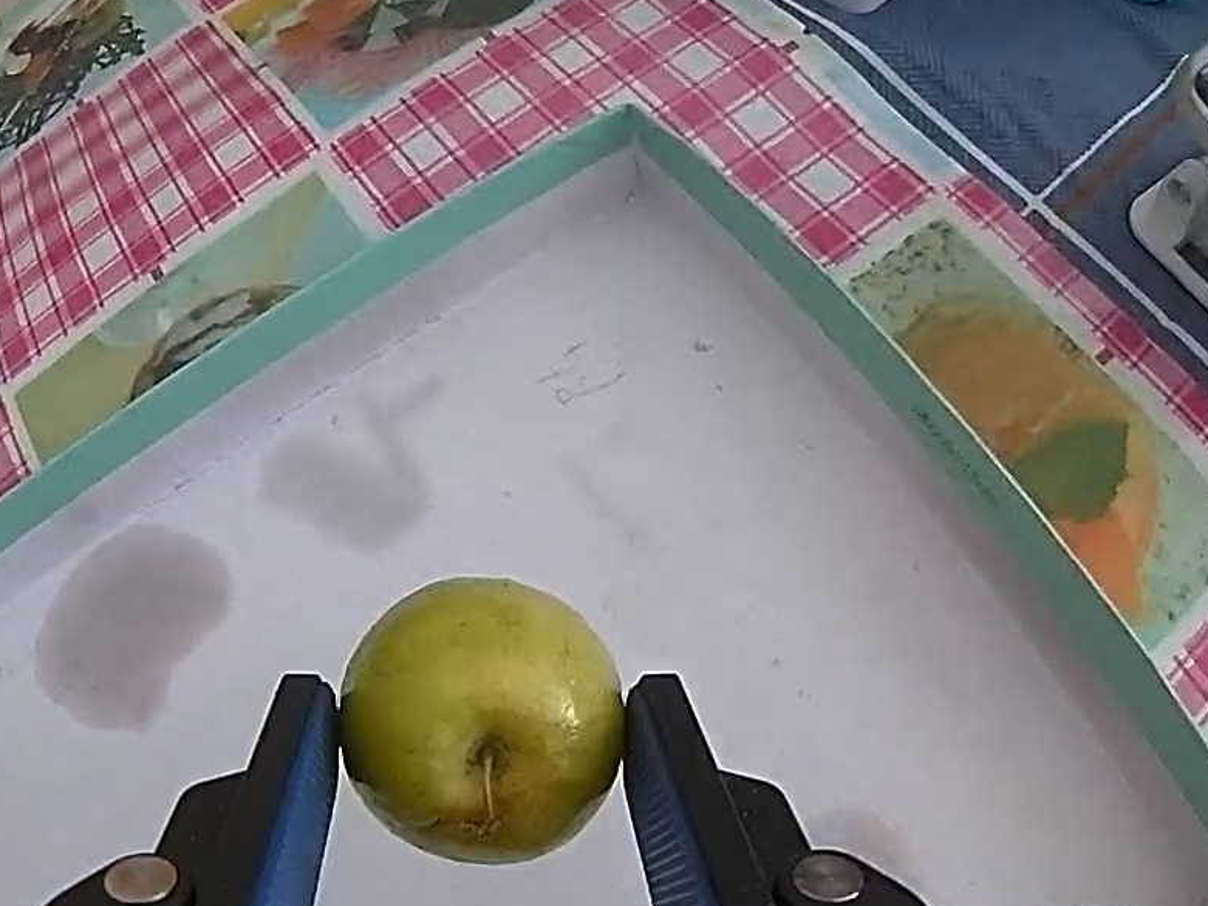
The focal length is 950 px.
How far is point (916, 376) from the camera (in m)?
0.172
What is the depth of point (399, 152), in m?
0.263
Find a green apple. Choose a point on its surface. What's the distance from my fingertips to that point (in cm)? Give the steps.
Where the fingertips would meet: pixel (478, 719), depth ≈ 12.9 cm
Green apple: pixel (478, 718), depth ≈ 10.8 cm
Ahead = object depth - fingertip depth = 10.8 - 12.9 = -2.1 cm
Right of the fingertips ≈ 0.0 cm
Down from the fingertips ≈ -0.6 cm
Straight-line distance = √(ahead² + right² + down²) = √((-2.1)² + 0.0² + (-0.6)²) = 2.2 cm
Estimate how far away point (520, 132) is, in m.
0.256
